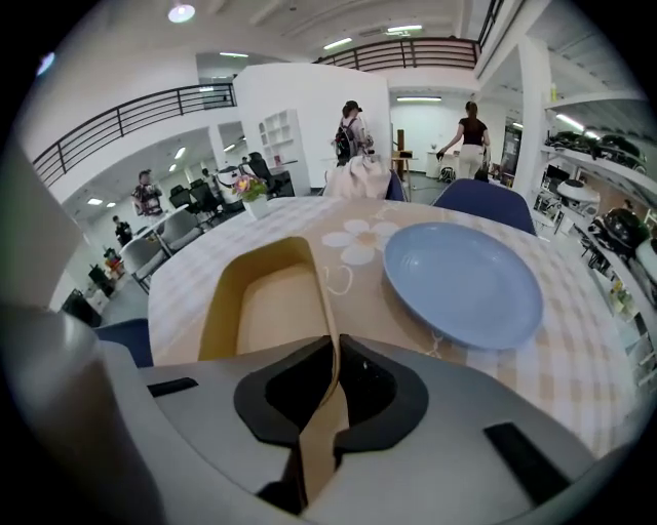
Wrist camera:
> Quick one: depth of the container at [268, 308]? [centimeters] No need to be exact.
That's 18 centimeters.
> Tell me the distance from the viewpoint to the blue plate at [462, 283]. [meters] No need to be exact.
Its depth is about 0.18 meters.
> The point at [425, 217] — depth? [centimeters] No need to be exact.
About 35 centimeters from the camera.
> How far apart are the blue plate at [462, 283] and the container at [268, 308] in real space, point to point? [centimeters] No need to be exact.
The distance is about 26 centimeters.
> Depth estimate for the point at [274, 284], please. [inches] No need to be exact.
The camera is 8 inches from the point at [274, 284].
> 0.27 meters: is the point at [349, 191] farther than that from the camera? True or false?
true
